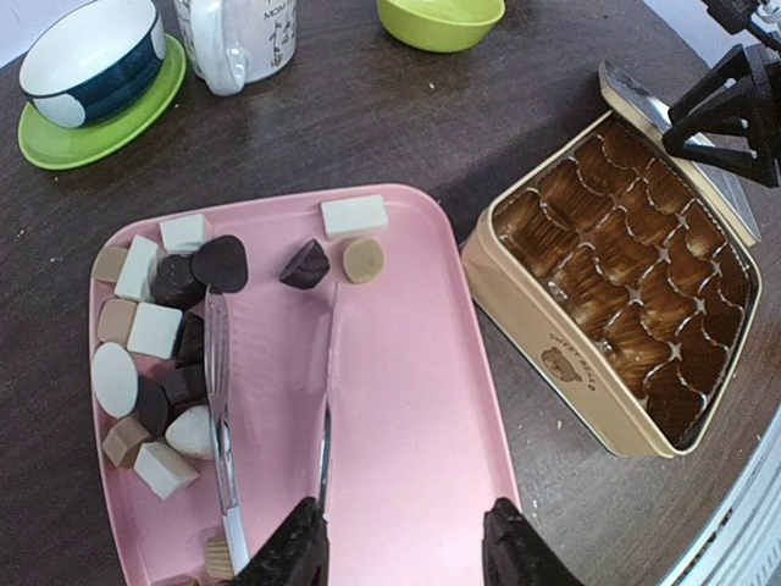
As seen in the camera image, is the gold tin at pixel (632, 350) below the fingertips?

no

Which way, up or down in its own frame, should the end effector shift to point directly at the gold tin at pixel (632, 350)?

down

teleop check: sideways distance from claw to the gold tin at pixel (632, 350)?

5.6 inches right

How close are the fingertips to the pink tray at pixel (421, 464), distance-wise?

4.8 inches

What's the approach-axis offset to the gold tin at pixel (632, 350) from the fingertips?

5.2 inches

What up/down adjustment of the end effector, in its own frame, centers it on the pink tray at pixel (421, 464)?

3.1 inches down

